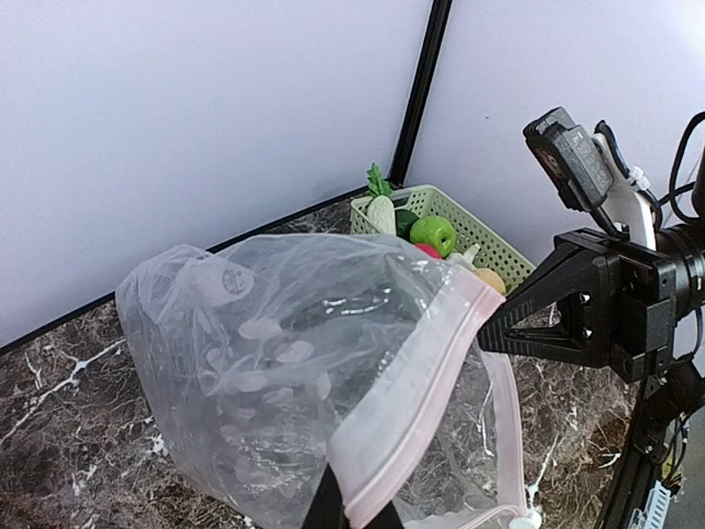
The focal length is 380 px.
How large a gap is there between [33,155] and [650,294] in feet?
1.877

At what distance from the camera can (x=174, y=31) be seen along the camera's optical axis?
14.97 inches

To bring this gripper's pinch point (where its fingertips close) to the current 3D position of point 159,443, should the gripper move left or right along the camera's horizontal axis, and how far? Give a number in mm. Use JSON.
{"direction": "left", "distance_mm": 209}

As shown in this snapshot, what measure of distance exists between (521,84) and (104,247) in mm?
806

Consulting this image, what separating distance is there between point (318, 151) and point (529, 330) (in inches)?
23.27

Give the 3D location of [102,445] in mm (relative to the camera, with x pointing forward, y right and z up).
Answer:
(336, -274, -204)

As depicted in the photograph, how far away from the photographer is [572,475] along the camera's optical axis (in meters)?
0.390

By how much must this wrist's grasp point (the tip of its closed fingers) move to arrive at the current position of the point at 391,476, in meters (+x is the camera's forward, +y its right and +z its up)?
(-0.019, 0.008, 0.008)

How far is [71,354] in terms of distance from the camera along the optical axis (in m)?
0.409

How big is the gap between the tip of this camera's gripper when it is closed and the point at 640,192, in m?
0.183

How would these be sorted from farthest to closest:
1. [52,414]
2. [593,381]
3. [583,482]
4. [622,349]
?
[593,381] > [583,482] > [52,414] > [622,349]

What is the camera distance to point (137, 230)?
1.667ft

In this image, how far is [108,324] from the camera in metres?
0.459

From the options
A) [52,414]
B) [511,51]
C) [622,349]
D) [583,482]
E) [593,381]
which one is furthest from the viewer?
[511,51]

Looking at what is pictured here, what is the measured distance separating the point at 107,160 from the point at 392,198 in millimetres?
484

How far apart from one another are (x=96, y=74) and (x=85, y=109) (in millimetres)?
45

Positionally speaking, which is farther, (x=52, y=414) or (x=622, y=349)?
(x=52, y=414)

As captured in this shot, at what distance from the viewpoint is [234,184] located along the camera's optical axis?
605 mm

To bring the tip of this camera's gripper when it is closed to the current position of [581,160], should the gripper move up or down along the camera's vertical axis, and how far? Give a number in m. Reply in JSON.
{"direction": "up", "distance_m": 0.107}

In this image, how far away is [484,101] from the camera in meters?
0.723

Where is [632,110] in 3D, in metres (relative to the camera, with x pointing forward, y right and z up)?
(0.505, 0.526, 0.282)

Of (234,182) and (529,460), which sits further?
(234,182)

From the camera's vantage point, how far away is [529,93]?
0.641 m

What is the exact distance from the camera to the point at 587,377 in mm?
523

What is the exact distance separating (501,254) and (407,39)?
1.583 feet

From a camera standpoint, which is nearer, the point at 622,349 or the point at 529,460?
the point at 622,349

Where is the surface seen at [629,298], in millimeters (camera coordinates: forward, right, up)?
(155, 147, -16)
